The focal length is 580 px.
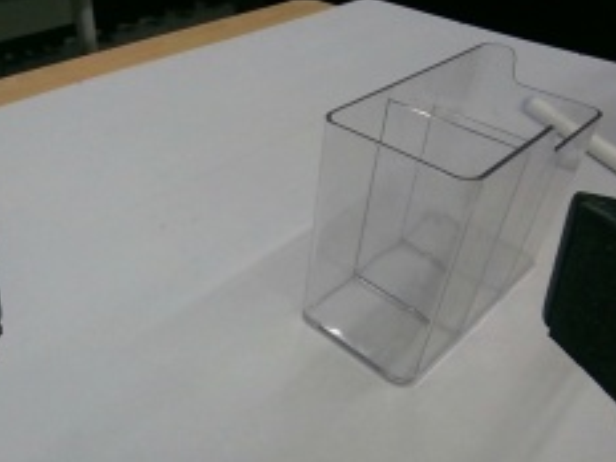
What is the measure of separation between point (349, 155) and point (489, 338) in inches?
4.77

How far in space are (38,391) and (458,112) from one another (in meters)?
0.233

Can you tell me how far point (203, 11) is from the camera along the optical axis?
2591 millimetres

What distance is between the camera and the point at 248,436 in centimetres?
22.0

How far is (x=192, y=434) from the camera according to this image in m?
0.217

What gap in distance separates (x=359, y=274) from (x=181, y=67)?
1.144ft

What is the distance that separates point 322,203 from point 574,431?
0.438 ft

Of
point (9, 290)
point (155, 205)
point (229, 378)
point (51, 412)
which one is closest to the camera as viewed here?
point (51, 412)

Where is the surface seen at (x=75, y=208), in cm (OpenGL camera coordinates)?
(-13.8, 1.3, -32.8)

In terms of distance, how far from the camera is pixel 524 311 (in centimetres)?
29.3

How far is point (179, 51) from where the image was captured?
59.3 cm

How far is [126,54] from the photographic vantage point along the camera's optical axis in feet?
1.891

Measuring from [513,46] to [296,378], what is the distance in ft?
1.617

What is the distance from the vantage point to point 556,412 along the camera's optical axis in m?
0.246

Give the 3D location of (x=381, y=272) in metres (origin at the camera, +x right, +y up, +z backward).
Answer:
(0.027, -0.016, -0.227)

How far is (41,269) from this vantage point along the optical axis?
283 mm

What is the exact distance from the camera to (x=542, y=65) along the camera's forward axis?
1.870ft

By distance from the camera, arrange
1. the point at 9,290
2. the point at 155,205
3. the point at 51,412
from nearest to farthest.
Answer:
1. the point at 51,412
2. the point at 9,290
3. the point at 155,205

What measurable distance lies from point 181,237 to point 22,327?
98 millimetres

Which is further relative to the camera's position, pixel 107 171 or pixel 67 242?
pixel 107 171

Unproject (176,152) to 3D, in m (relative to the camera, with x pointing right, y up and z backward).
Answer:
(-0.091, 0.054, -0.388)

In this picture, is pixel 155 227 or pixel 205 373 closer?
pixel 205 373
